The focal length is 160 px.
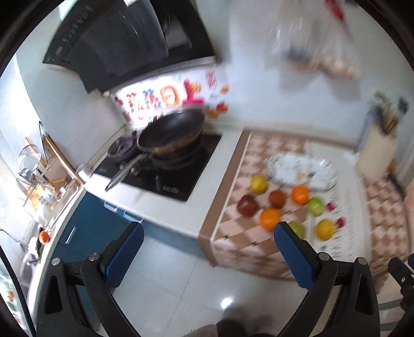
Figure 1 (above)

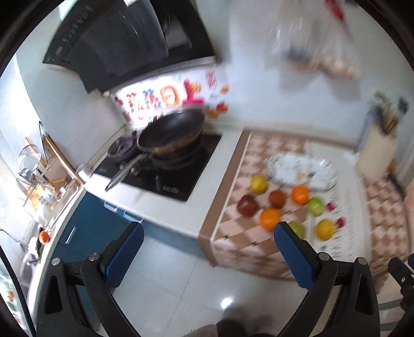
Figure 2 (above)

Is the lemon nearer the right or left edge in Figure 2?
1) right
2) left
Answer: 1)
